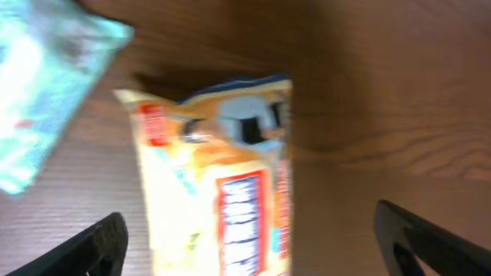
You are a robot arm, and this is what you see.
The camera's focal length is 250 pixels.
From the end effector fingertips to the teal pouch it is 0.169 m.
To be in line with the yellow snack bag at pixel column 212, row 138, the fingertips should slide 0.020 m left.
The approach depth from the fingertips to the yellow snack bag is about 0.070 m.
